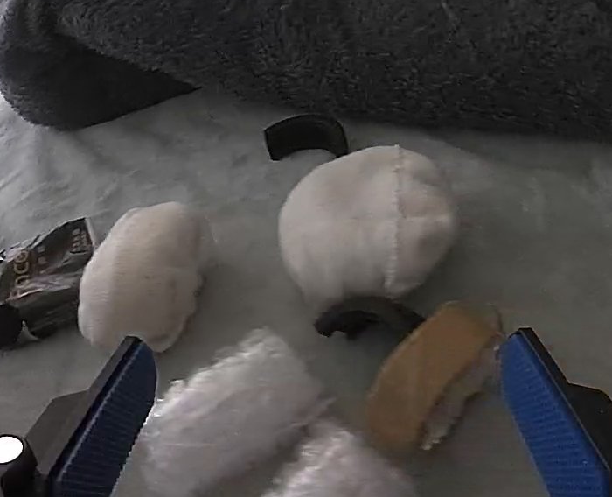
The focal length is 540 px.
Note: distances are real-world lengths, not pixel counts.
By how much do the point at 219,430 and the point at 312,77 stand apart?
197 millimetres

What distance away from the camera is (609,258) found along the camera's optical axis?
19.3 centimetres

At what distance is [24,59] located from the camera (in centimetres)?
32.7

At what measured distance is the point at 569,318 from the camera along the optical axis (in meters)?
0.180

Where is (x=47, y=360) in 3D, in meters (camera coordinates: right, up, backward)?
(-0.116, -0.052, -0.220)

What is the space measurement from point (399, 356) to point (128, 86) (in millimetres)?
317

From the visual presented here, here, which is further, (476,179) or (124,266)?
(476,179)

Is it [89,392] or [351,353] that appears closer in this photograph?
[89,392]

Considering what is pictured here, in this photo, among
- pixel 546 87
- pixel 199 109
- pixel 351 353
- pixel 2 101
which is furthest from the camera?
pixel 2 101

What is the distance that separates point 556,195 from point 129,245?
0.606 ft

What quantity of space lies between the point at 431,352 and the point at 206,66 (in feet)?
0.752

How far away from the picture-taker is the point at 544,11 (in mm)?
219

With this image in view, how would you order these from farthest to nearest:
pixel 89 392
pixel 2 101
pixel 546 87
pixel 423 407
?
pixel 2 101 > pixel 546 87 > pixel 423 407 > pixel 89 392

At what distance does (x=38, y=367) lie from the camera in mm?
217

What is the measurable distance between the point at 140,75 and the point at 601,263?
1.063 feet

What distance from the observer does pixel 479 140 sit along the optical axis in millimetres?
268

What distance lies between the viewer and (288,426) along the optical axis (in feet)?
0.511

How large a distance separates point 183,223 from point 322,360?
0.074 meters

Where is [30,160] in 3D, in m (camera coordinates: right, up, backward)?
(-0.211, 0.062, -0.368)

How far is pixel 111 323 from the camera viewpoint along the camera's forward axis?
0.191 metres

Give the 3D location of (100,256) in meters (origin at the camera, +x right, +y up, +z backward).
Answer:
(-0.084, -0.005, -0.208)

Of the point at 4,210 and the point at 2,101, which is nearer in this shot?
the point at 4,210

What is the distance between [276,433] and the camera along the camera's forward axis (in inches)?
6.11
